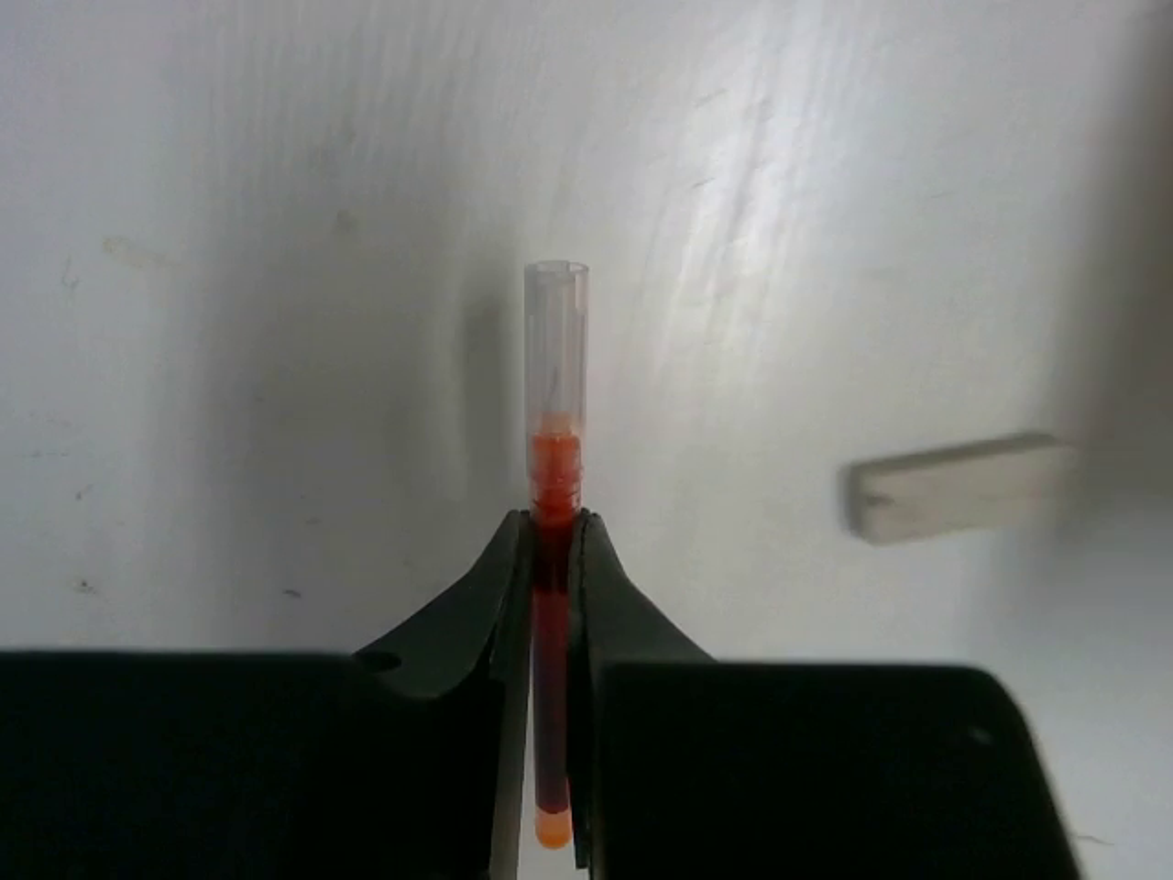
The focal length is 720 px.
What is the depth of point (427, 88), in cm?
15.7
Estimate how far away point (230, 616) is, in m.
0.19
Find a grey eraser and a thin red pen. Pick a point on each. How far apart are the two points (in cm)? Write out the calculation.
Grey eraser: pixel (955, 486), depth ~ 18.8 cm
Thin red pen: pixel (556, 459), depth ~ 13.8 cm
Difference in the image plane ~ 10.3 cm
Depth difference = 18.8 - 13.8 = 5.0 cm
Straight-line distance = sqrt(difference in the image plane**2 + depth difference**2) = sqrt(10.3**2 + 5.0**2) = 11.4 cm
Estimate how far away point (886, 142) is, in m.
0.16
